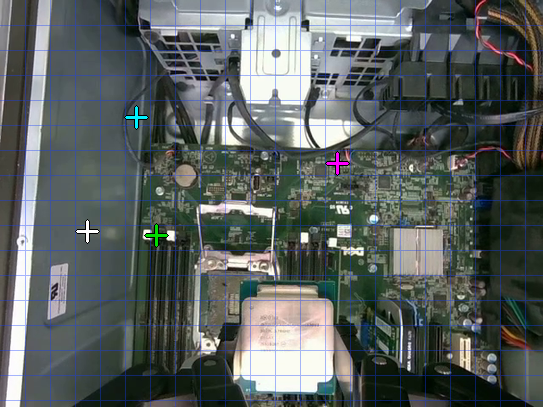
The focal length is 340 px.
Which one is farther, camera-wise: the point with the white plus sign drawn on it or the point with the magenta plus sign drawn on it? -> The point with the magenta plus sign drawn on it
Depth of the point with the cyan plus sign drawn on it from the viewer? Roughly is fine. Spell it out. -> Twenty-nine centimetres
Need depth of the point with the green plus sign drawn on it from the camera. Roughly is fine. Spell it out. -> Twenty-nine centimetres
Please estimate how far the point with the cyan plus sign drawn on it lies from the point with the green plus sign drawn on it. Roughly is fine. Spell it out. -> Ten centimetres
